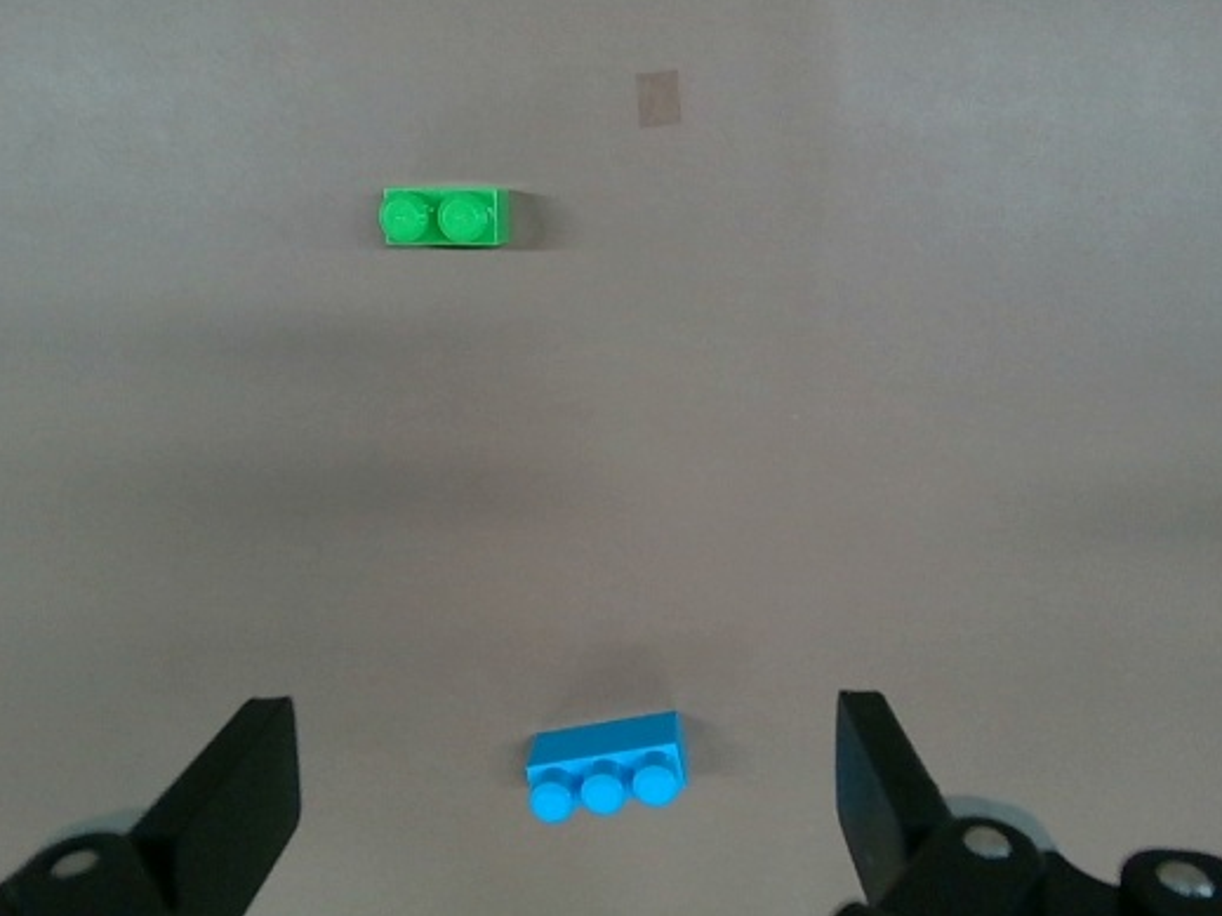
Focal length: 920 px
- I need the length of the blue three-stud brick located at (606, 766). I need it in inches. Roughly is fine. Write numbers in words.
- four inches
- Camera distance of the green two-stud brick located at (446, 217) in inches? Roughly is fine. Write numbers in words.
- nineteen inches
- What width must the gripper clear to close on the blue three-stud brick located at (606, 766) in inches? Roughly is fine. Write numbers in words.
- two inches
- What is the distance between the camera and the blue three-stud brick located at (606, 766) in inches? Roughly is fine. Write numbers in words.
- twenty-two inches
